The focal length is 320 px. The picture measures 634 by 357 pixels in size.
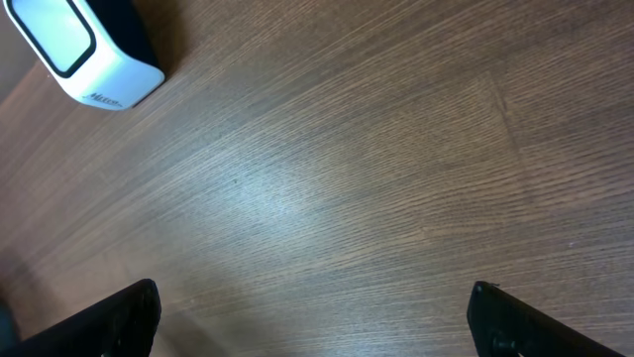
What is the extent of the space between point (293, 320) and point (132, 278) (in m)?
0.233

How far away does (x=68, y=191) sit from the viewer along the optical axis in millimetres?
444

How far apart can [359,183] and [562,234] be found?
0.457ft

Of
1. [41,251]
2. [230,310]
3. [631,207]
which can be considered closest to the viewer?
[631,207]

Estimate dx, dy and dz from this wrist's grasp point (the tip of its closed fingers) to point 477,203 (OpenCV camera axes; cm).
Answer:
(11.6, -1.7, 13.0)

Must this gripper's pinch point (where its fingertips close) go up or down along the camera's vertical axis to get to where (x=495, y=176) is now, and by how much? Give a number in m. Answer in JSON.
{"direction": "up", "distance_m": 0.036}

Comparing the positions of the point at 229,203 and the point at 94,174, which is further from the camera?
the point at 94,174

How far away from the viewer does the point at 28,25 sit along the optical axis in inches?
11.69

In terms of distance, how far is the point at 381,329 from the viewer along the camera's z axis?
26.6 centimetres

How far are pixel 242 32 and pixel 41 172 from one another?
0.400 metres

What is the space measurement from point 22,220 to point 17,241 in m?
0.044

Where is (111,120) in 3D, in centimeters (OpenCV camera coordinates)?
(-24.5, -6.9, 38.6)

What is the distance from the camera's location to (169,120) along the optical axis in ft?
1.126

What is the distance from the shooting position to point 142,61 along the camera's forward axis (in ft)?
1.002

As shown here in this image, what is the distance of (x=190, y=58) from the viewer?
1.054ft

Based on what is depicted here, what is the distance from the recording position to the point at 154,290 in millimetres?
92

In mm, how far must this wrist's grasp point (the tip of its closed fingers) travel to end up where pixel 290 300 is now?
224

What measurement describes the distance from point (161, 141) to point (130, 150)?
0.056 metres

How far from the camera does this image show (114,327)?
0.243ft

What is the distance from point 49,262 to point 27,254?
0.063 meters

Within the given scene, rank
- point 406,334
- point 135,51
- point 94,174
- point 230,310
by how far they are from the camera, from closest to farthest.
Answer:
point 406,334 → point 135,51 → point 230,310 → point 94,174

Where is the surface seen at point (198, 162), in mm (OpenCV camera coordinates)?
(-119, -16, 333)

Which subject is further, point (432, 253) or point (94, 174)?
point (94, 174)

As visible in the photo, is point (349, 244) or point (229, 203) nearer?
point (349, 244)

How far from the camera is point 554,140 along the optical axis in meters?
0.202

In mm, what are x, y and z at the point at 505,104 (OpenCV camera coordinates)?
(127, -48, 211)

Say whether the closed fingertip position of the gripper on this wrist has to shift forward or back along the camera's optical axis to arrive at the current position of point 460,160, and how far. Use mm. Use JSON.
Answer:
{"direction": "forward", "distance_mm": 132}
